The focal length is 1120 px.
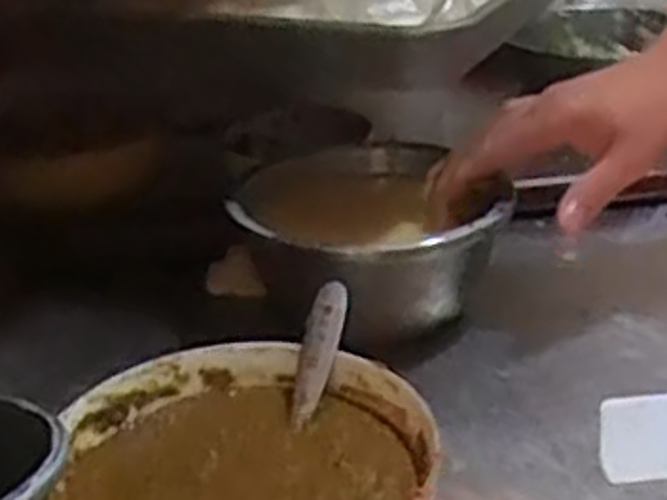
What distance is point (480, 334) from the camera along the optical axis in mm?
742

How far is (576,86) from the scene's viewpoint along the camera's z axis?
0.717m

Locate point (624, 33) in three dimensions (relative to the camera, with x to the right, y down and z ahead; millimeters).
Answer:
(341, -255, 1304)

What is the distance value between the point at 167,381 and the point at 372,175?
0.326 meters

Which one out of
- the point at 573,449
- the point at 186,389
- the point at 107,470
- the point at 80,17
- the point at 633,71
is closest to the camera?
the point at 107,470

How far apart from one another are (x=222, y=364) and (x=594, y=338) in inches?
11.14

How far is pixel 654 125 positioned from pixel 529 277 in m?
0.190

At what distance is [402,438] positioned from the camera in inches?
20.85

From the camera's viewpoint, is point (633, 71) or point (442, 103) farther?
point (442, 103)

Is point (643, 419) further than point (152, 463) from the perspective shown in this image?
Yes

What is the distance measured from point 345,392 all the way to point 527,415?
148 mm

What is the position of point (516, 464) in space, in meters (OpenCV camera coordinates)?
(0.100, 0.117, 0.611)

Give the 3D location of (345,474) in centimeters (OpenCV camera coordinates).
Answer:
(0.6, 10.2, 51.4)

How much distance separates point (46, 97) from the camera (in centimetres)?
103.4

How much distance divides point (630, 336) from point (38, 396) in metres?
0.385

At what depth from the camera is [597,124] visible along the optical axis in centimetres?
69.4

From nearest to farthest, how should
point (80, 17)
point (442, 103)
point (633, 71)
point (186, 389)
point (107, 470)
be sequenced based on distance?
point (107, 470) < point (186, 389) < point (633, 71) < point (80, 17) < point (442, 103)

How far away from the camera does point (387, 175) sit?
84.6 centimetres

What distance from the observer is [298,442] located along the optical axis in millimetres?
536

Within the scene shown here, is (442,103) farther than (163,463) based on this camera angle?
Yes

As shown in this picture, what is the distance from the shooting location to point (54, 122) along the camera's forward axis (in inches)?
41.12

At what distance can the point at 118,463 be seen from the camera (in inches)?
20.61

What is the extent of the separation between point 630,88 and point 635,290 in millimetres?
176
